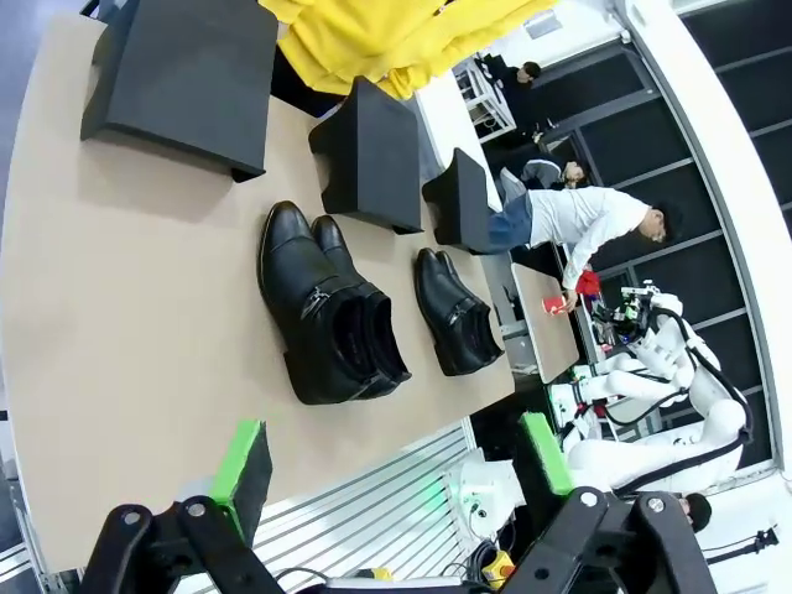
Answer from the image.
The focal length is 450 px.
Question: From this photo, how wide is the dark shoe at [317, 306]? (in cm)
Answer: 10.8 centimeters

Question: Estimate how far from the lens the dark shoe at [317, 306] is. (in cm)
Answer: 50.3 centimeters

